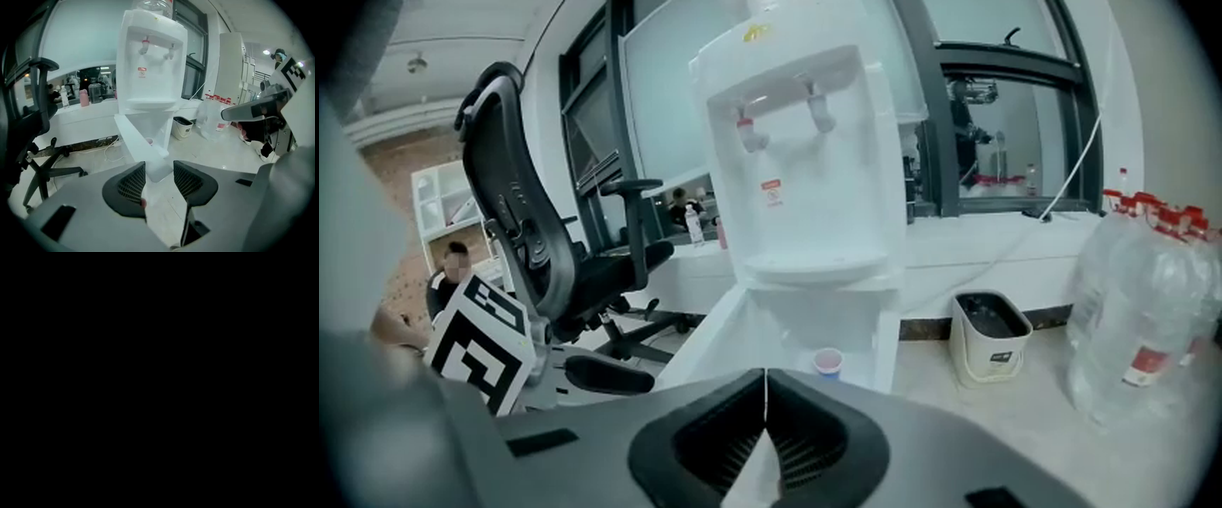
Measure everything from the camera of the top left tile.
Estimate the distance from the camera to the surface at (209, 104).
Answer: ~801 millimeters
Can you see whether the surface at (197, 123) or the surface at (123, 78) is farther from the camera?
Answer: The surface at (197, 123)
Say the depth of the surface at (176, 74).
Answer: ~306 millimeters
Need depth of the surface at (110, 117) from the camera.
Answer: ~536 millimeters
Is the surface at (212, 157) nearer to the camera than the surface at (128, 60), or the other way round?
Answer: The surface at (128, 60)
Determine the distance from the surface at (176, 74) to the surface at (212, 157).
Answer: ~733 millimeters
